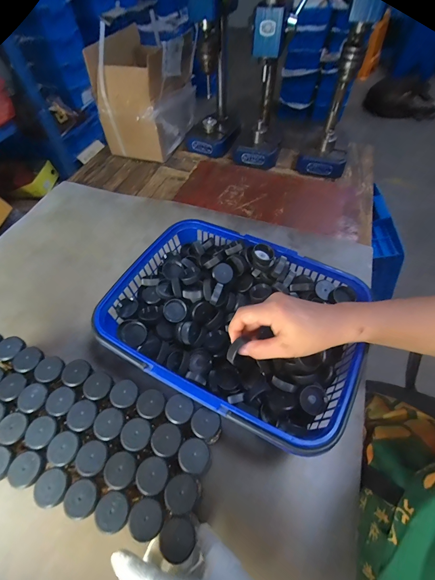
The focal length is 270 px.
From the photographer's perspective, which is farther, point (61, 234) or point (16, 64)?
point (16, 64)

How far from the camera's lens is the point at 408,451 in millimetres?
340

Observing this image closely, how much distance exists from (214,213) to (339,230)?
0.914 ft

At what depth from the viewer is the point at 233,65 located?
1.009 m

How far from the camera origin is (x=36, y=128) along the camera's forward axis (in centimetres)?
121.5

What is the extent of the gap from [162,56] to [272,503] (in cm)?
86.4

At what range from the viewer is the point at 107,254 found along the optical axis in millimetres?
562

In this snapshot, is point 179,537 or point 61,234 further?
point 61,234

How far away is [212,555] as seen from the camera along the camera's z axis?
0.256 metres

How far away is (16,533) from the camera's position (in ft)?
1.076

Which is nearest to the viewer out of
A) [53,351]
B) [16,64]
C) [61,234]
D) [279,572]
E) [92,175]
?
[279,572]

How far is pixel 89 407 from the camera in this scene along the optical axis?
0.329 metres

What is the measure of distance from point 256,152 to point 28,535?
0.840 meters

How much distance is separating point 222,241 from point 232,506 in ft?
1.250

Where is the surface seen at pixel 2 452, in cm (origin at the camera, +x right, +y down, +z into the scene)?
(-24.0, 18.2, 30.4)

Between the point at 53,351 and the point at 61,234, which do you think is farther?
the point at 61,234

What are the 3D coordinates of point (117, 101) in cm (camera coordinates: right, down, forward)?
(-24.7, -46.7, 67.4)

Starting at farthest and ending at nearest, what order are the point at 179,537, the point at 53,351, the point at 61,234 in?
1. the point at 61,234
2. the point at 53,351
3. the point at 179,537

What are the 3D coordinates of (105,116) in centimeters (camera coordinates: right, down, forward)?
(-29.2, -45.4, 71.3)

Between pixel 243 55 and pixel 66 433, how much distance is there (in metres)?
1.184

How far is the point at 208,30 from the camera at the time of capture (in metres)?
0.604

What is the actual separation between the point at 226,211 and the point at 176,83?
422 millimetres

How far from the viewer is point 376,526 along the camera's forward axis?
0.290 meters
